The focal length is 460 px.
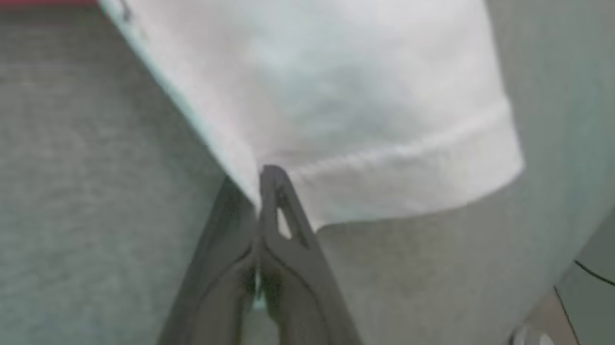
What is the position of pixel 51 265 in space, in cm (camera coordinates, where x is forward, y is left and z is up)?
(7.2, 4.2, -1.5)

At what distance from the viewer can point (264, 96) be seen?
0.318 feet

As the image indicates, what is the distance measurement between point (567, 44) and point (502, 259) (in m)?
0.149

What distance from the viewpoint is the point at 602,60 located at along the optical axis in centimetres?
30.3

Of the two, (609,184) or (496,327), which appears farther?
(609,184)

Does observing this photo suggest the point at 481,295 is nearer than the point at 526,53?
Yes

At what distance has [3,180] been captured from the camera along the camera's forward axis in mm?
68

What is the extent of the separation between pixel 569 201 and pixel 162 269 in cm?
20.8

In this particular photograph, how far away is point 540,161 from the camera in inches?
8.28

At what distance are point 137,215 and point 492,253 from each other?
0.134 m

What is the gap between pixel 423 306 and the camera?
14.2cm

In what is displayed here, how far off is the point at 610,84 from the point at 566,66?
0.248 feet

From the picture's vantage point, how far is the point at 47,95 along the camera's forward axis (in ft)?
0.232

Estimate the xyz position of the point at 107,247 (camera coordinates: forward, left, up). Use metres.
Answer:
(0.078, 0.035, -0.013)

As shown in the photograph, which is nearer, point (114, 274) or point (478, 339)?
point (114, 274)

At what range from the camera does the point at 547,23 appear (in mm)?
247

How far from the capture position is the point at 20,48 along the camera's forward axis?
6.8 cm

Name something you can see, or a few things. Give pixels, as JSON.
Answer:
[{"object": "sleeve", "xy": [295, 2]}]
